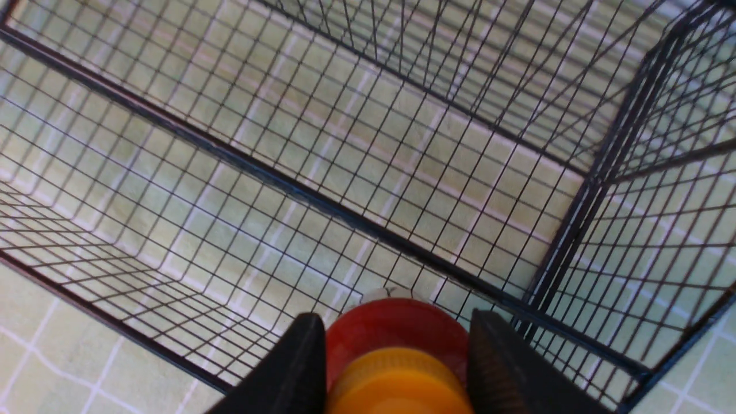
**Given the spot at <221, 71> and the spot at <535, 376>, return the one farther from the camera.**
The spot at <221, 71>.

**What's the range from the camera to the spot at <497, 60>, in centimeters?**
30.8 centimeters.

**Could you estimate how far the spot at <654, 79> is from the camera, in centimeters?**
27.9 centimeters.

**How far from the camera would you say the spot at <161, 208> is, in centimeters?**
30.5 centimeters.

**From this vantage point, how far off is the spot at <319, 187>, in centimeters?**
30.5 centimeters.

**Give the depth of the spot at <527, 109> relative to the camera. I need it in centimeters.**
30.7 centimeters.

